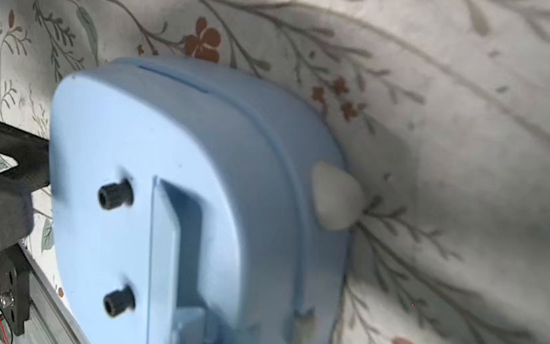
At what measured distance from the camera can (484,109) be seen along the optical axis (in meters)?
0.10

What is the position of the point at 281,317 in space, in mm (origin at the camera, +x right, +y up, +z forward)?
(0, -29, 104)

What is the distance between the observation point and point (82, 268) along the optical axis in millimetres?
136

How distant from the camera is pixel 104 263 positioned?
123mm

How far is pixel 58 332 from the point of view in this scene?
285mm

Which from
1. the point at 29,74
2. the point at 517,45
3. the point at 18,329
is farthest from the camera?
the point at 18,329

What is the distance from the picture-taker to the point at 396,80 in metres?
0.10

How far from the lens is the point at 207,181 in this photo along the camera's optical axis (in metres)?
0.09

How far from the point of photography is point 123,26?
0.16 m

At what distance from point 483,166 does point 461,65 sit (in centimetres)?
1.9

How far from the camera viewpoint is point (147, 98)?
0.10 meters

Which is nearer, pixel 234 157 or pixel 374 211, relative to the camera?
pixel 234 157

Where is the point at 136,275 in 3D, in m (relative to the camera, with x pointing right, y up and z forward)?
(-0.035, -0.024, 0.110)

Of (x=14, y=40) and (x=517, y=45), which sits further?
(x=14, y=40)

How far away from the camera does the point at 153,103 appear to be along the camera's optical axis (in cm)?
9.8

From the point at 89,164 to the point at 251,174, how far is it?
5.3 centimetres

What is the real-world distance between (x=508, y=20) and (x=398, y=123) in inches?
1.07

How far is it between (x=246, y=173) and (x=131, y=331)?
56 millimetres

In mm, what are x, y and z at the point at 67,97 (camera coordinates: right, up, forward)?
(-61, 20, 121)

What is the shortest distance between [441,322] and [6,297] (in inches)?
12.35

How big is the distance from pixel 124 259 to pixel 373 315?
0.06 m

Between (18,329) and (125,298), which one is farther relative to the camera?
(18,329)

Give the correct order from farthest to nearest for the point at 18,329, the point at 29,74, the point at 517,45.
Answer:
the point at 18,329, the point at 29,74, the point at 517,45
